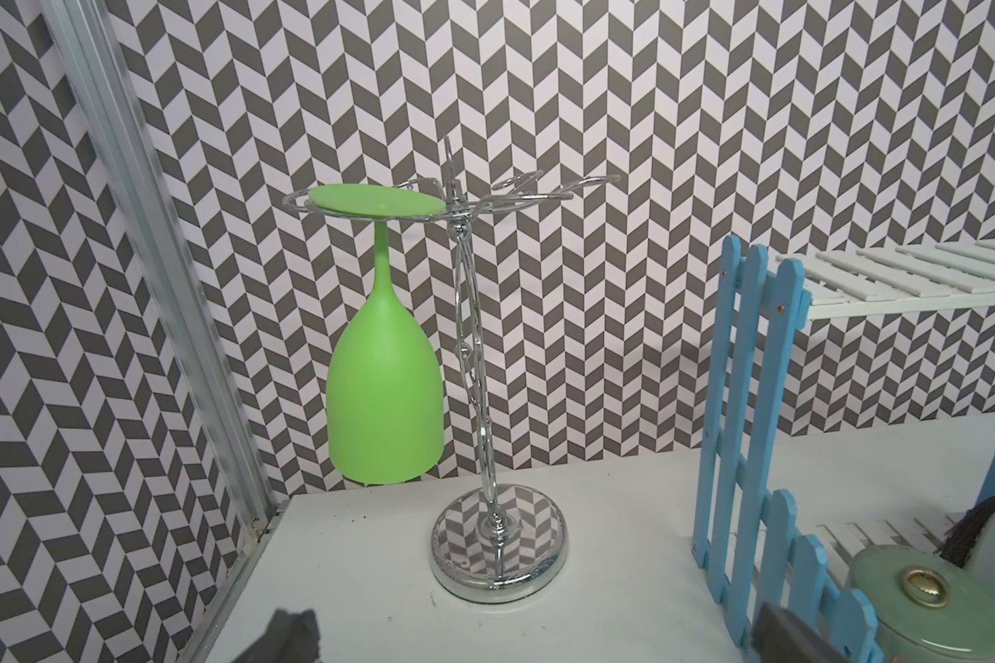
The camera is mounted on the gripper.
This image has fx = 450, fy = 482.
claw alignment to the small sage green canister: Right: 10.4 in, down: 6.9 in
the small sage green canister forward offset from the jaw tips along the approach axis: 4.7 in
